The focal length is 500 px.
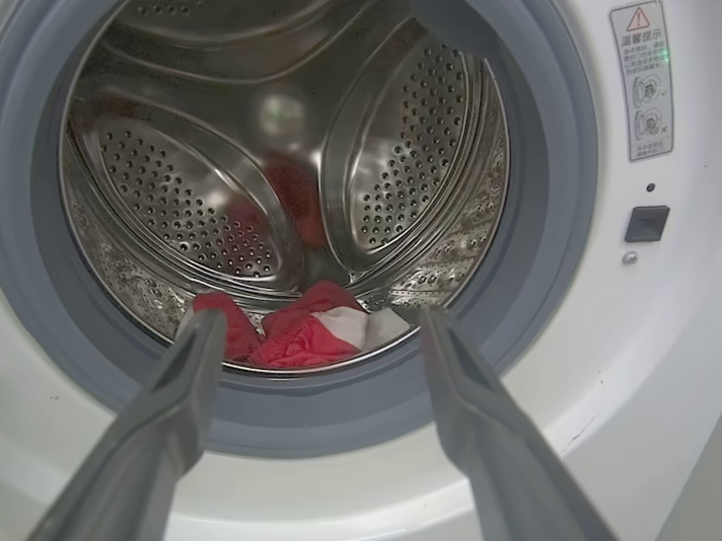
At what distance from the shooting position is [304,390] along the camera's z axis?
0.399 meters

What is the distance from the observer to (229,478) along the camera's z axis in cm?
35.6

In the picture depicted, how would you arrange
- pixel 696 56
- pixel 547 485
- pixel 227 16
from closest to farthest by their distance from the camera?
pixel 547 485 < pixel 696 56 < pixel 227 16

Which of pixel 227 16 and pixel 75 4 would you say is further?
pixel 227 16

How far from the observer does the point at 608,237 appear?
1.014 feet

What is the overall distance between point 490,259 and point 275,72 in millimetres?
363

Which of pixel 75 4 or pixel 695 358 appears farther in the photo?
pixel 695 358

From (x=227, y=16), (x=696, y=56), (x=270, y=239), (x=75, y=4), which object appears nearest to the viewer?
(x=75, y=4)

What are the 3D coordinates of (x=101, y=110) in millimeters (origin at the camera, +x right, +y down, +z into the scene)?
(-307, -189, 578)

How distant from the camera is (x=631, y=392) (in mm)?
343

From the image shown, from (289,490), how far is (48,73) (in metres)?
0.311

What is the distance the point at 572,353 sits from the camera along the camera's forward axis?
348mm

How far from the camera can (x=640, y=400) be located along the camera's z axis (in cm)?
34.7

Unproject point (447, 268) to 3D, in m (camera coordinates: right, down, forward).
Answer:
(0.106, -0.002, 0.635)

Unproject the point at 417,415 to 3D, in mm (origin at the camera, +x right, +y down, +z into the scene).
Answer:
(39, 102, 351)

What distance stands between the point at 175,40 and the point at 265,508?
1.595ft

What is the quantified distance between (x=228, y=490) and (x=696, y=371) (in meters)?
0.339

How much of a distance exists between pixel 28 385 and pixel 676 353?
0.415 meters

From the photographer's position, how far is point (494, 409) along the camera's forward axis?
0.077 meters

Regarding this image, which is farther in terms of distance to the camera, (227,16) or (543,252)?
(227,16)

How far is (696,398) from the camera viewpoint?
0.357m

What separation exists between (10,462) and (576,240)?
1.267 feet

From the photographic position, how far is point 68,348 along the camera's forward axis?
28.8 cm
